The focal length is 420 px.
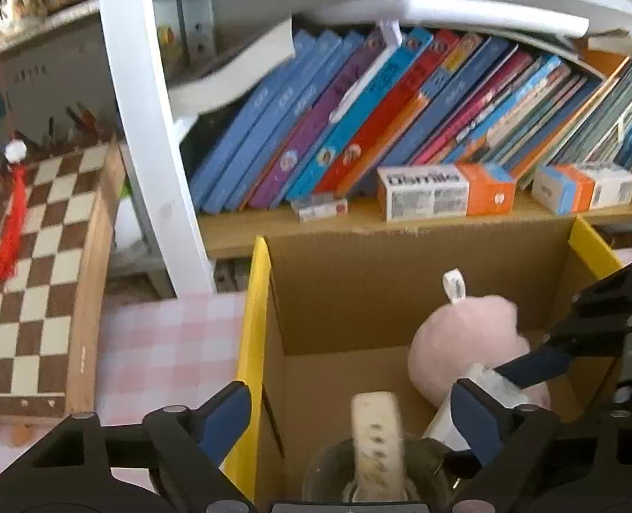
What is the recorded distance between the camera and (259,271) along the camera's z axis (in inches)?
9.95

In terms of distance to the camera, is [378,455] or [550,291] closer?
[378,455]

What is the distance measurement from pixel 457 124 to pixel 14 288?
47.6cm

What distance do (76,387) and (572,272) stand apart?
393mm

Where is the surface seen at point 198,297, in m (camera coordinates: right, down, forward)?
(-0.120, 0.040, 0.417)

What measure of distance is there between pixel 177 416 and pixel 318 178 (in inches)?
15.09

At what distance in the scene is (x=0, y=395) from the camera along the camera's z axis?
26.1 centimetres

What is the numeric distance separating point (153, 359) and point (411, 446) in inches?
9.88

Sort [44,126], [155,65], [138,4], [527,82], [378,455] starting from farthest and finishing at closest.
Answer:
[44,126] → [527,82] → [155,65] → [138,4] → [378,455]

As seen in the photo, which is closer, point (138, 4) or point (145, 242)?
point (138, 4)

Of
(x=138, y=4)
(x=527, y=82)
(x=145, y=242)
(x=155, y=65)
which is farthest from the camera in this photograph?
(x=145, y=242)

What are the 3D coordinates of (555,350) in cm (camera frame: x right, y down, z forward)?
(11.5, 4.5, 17.6)

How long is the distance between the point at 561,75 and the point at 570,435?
1.574 ft

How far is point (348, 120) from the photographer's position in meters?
0.423

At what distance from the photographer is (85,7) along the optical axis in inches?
12.18

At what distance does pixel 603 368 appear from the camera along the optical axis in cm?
23.8

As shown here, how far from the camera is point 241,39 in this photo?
0.538 metres

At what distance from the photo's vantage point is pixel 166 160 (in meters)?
0.342

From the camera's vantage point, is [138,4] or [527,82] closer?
[138,4]

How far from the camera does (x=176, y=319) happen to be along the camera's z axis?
39.4 cm

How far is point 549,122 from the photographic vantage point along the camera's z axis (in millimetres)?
434

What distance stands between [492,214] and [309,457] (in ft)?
1.036

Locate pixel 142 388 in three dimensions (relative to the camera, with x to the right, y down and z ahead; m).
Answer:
(-0.150, 0.109, 0.324)
